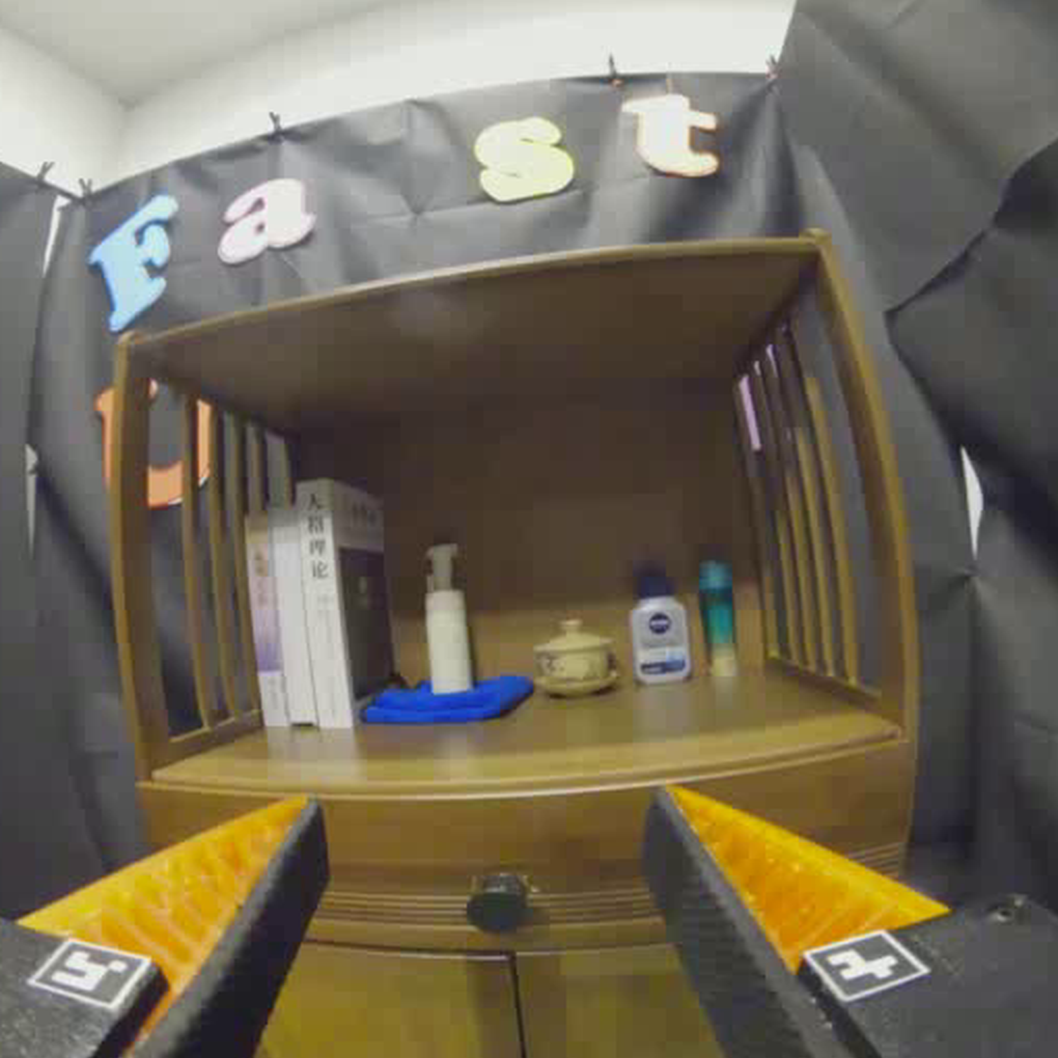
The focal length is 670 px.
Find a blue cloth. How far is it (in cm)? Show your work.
Pixel: (407, 706)
Edge pixels: (363, 713), (530, 693)
Apparent size = sqrt((530 - 363)^2 + (713 - 693)^2) = 168 px
True size: about 16.4 cm
Distance = focal length * true size / apparent size = 670 * 16.4 / 168 = 65.4 cm
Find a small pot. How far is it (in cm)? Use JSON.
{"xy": [573, 654], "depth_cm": 65.3}
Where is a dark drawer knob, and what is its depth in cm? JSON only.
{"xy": [498, 903], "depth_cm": 33.0}
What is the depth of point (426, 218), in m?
1.195
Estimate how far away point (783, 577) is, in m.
0.630
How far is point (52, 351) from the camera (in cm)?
114.1
